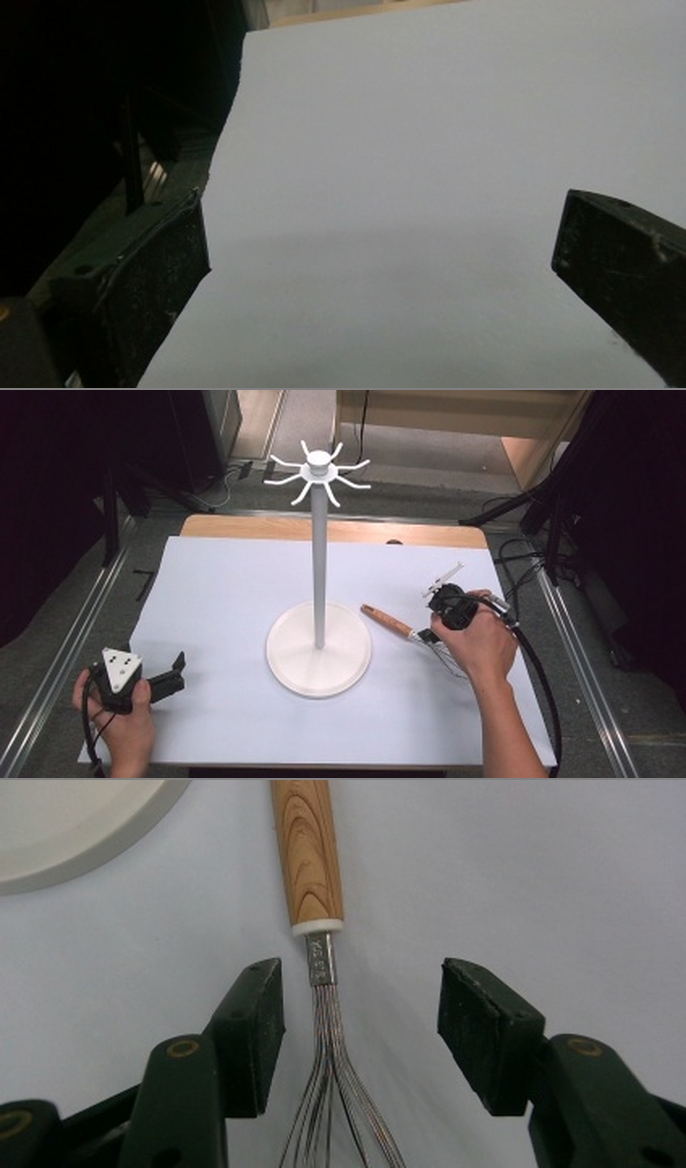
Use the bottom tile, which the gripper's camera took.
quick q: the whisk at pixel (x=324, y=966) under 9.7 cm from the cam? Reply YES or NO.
NO

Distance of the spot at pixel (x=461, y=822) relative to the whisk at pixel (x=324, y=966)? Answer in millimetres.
87 mm

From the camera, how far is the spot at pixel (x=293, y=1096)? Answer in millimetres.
150 mm

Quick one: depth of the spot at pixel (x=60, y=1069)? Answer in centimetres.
15.0 cm

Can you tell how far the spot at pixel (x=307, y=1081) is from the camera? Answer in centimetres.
15.0 cm

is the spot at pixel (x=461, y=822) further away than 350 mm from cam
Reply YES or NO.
NO

